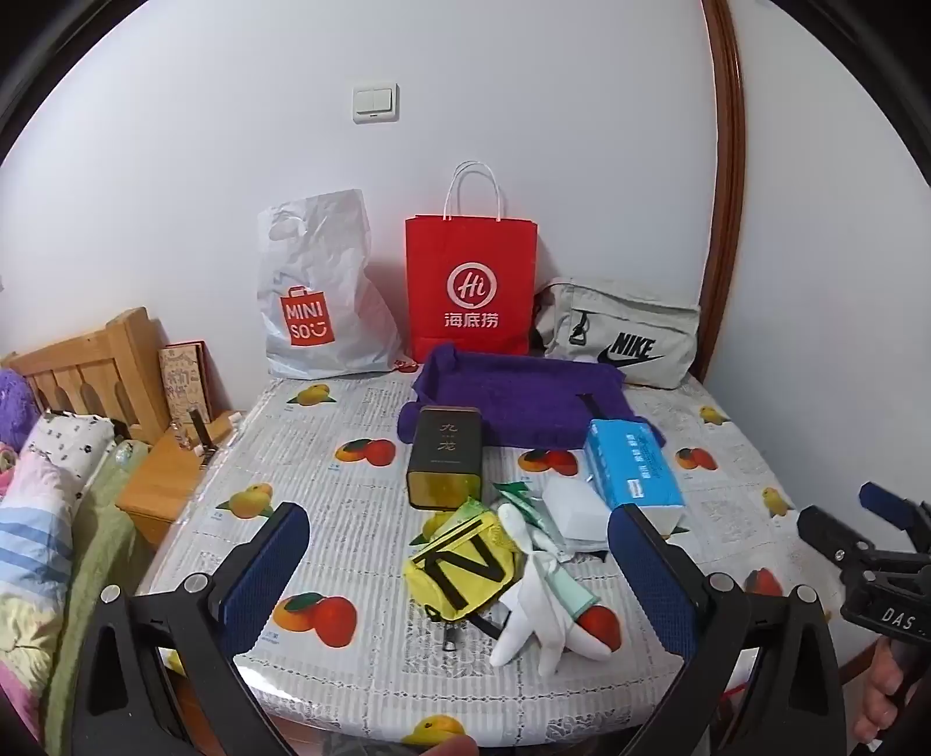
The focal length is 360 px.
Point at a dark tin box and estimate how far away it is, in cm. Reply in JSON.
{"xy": [444, 459], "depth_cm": 37.5}
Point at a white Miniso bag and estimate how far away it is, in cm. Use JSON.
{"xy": [320, 290], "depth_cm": 50.2}
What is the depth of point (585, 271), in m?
0.711
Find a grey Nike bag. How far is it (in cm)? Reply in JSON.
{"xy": [622, 331], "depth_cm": 60.8}
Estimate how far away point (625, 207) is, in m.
0.630
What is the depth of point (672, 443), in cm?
49.8
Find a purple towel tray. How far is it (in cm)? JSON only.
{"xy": [512, 389], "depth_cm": 60.8}
